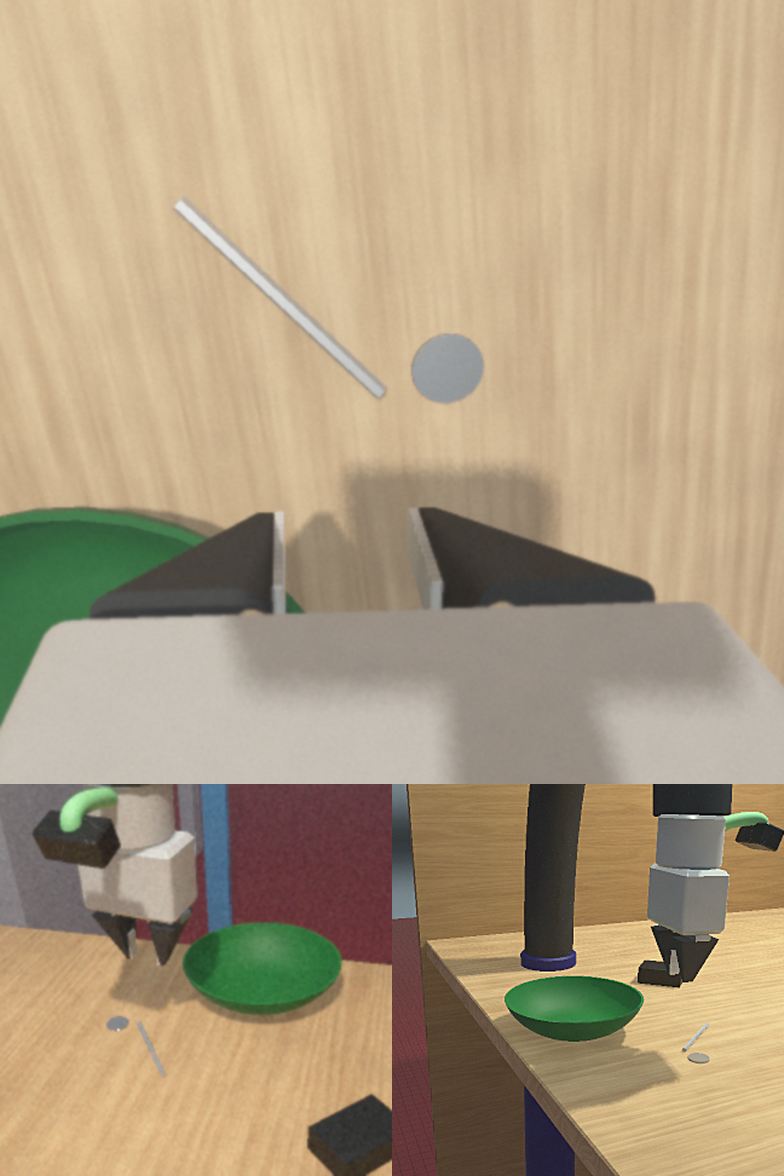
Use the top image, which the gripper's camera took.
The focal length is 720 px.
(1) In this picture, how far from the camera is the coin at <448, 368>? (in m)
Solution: 0.230
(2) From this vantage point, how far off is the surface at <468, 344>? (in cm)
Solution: 22.8
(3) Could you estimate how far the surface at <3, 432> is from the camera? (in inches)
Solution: 8.5
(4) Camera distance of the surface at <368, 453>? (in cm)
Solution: 23.9
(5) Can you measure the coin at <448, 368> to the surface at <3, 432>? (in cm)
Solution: 14.2
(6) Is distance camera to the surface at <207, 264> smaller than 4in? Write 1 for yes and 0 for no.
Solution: 0
